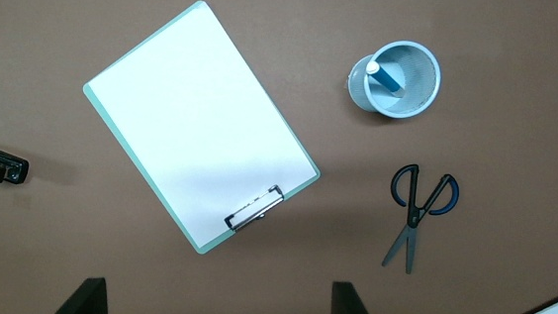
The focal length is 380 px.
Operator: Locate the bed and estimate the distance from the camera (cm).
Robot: No bed in this image.
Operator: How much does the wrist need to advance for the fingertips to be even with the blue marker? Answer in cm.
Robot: Around 34.0cm.
